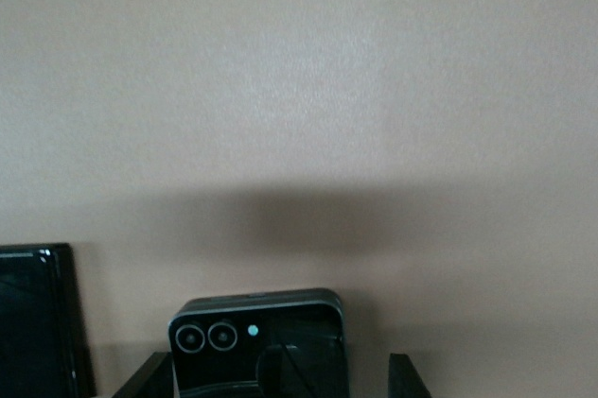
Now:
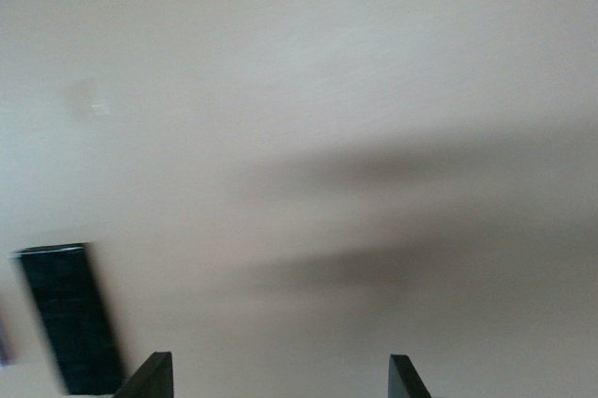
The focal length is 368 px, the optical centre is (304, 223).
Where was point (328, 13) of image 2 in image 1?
out of view
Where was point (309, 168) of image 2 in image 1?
[586, 123]
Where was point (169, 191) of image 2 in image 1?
[284, 149]
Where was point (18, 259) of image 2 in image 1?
out of view
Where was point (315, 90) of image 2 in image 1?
out of view
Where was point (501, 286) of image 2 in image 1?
out of view
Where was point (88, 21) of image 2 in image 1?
out of view
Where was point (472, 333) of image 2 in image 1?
out of view
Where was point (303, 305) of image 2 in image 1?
[510, 390]
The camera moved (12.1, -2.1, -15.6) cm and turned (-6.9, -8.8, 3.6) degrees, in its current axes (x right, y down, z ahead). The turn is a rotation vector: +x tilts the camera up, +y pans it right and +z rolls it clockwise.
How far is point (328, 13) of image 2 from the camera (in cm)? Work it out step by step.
Same point in image 1: out of view, so can't triangulate
Depth by eye ~ 23.7 cm
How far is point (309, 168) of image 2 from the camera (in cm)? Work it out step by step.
Same point in image 1: (586, 123)
Lens distortion: small
Without the rotation = (586, 123) rotated by (6.9, 8.8, -3.6) degrees = (696, 30)
Disparity in x = 696 - 309 = 387 px
Pixels from centre = 696 - 304 = 392 px
Depth = (focal length * move right - pixels from centre * move ahead) / disparity = (368 * 12.1 - 392 * (-15.6)) / 387 = (4452.8 - (-6115.2)) / 387 = 10568 / 387 = 27.3 cm
